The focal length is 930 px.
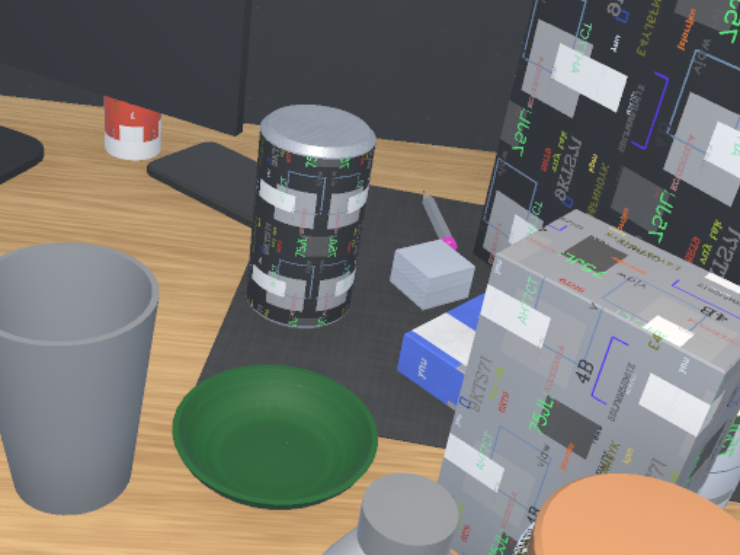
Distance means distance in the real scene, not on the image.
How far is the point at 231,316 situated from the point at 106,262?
0.16 meters

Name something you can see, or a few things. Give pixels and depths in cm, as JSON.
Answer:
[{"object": "cup", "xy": [66, 385], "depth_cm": 37.1}, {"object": "box", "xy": [593, 377], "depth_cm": 35.1}, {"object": "bowl", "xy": [275, 436], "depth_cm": 47.9}]

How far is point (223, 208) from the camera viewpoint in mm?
670

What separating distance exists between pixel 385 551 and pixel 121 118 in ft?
1.70

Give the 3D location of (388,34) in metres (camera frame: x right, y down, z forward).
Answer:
(0.021, -0.275, 1.057)

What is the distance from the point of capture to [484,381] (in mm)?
388

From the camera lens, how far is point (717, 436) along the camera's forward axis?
371mm

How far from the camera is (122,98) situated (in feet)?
1.83

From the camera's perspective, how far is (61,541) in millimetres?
410

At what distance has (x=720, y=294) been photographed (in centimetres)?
36.0

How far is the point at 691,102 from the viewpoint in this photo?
1.653ft

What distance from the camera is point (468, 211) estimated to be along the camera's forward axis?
0.73m

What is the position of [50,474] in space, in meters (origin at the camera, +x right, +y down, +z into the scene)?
(-0.140, 0.086, 0.404)

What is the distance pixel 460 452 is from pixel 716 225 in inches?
8.09
